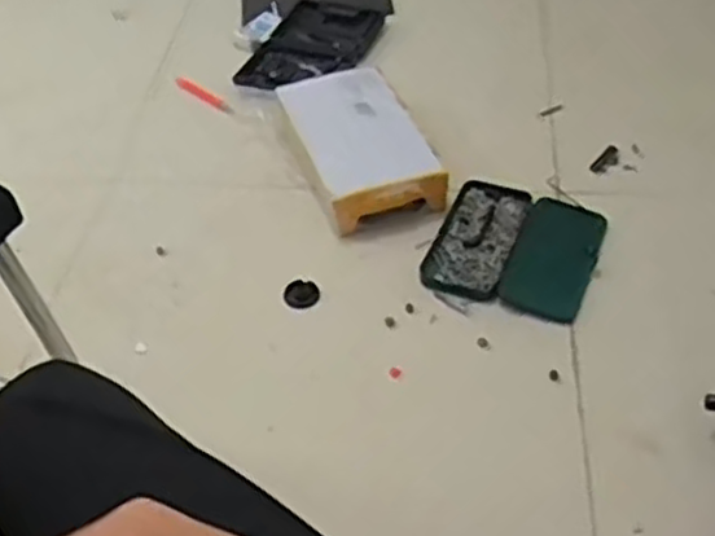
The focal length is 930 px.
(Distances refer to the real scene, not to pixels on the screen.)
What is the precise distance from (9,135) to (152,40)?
36.6cm

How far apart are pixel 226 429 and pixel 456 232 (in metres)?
0.477

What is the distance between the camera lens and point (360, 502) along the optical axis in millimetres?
1271

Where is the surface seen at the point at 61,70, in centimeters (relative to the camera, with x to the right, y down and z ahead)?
(-65.1, -43.5, 199.9)

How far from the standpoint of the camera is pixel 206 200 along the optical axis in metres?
1.551

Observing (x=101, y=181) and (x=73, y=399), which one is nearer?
(x=73, y=399)

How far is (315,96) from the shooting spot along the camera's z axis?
162.2 centimetres

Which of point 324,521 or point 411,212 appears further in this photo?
point 411,212

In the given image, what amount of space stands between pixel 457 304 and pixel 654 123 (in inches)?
21.68

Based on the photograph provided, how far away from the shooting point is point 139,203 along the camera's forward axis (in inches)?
62.73

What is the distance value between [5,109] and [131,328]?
0.854 meters

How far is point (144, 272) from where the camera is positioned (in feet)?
4.807

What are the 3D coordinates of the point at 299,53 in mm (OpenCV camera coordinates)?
(-116, -431, 1844)

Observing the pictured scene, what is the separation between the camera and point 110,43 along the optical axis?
1.983 meters

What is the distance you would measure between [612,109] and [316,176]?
21.71 inches

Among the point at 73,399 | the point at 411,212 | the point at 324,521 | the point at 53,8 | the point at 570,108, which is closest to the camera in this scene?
the point at 73,399

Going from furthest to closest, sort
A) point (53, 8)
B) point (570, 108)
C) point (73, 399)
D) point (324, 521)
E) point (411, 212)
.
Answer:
point (53, 8), point (570, 108), point (411, 212), point (324, 521), point (73, 399)

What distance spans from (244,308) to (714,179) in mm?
850

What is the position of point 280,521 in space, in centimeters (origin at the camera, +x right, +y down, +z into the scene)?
(-5.0, 16.3, 60.2)

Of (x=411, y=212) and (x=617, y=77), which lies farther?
(x=617, y=77)

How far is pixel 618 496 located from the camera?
1.169 meters

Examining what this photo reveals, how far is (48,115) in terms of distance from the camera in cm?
193.8

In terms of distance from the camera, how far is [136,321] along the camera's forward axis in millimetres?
1401
